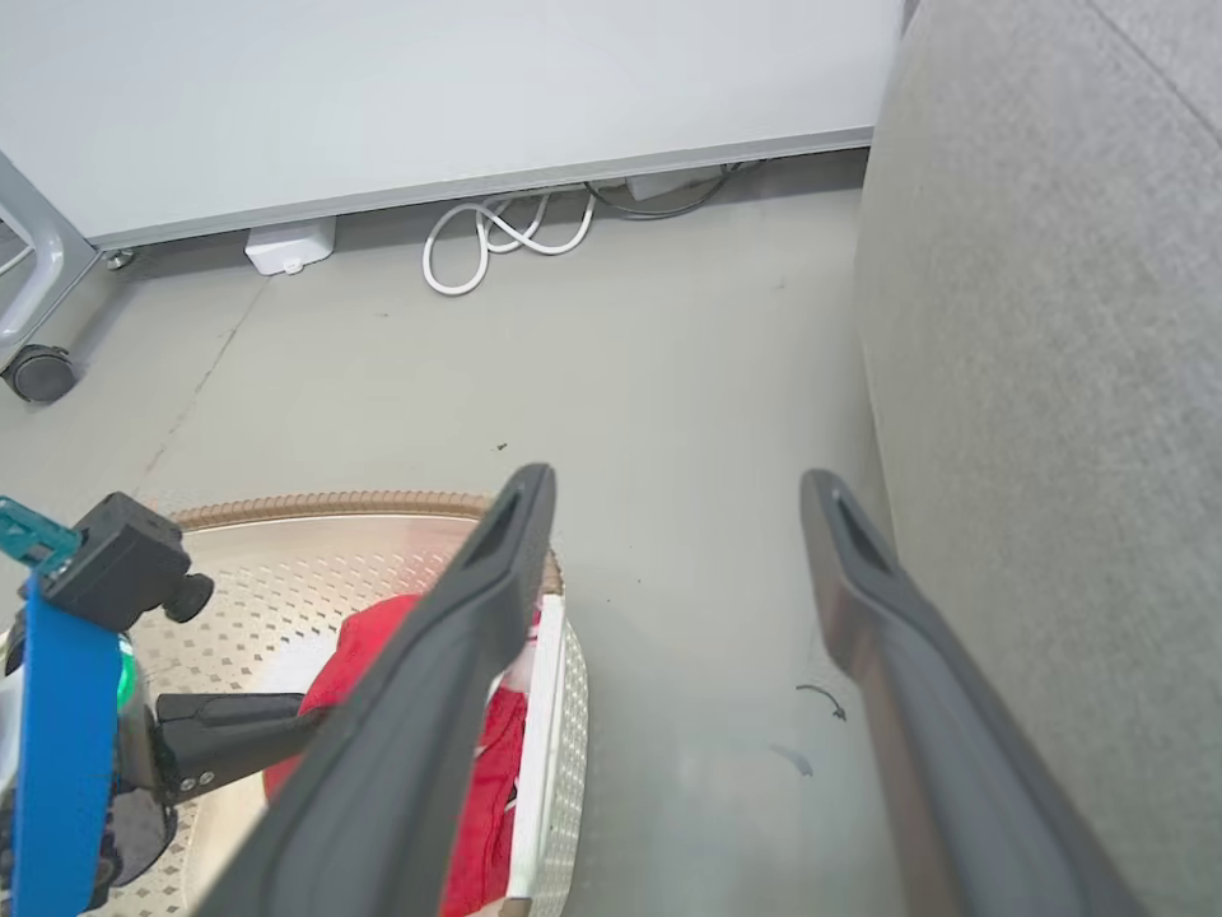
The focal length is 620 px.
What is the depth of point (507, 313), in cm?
64.2
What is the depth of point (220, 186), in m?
0.651
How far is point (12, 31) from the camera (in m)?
0.513
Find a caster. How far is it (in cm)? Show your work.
Location: (38, 372)
Opposite edges: (19, 396), (65, 350)
Size in pixels = √((65 - 19)² + (396 - 350)²) = 65 px
Actual size ≈ 6.6 cm
Depth = focal length · actual size / size in pixels = 620 · 6.6 / 65 = 63.0 cm
